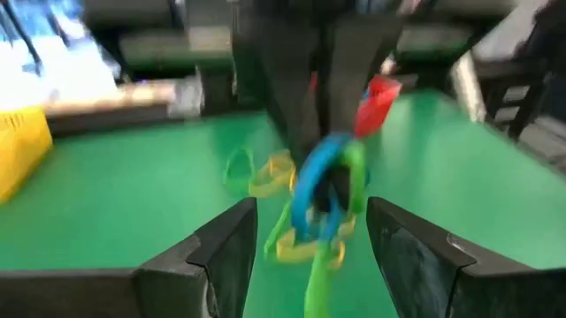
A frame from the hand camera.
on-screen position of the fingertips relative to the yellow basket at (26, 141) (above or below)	below
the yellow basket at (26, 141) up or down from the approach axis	down
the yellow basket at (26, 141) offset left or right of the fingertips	0.34 m left
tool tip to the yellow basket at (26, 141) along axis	0.25 m
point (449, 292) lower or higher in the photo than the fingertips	lower
